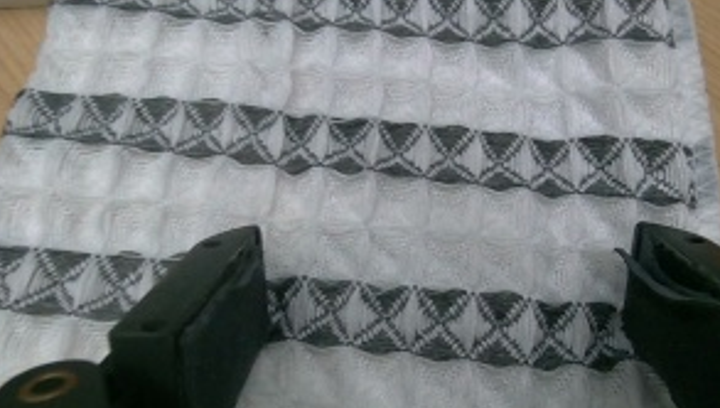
<question>Estimate the camera's range to the striped fabric located at (374, 146). Give it in inches. Return JSON.</question>
<answer>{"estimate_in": 4.3}</answer>
<question>In this picture, how far from the camera is the point at (517, 197) in inches? Return JSON.</question>
<answer>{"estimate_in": 4.0}</answer>
<question>Depth check: which is nearer the camera, the point at (229, 281) or the point at (477, 200)? Return JSON.</question>
<answer>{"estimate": "point at (229, 281)"}</answer>
<question>How far away does the point at (261, 215) sit from the point where this was shot in inches? Return JSON.</question>
<answer>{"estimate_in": 4.0}</answer>
<question>What is the depth separation between the point at (124, 406) and the point at (404, 183), the farther of the two in inches? Return JSON.</question>
<answer>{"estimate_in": 1.6}</answer>
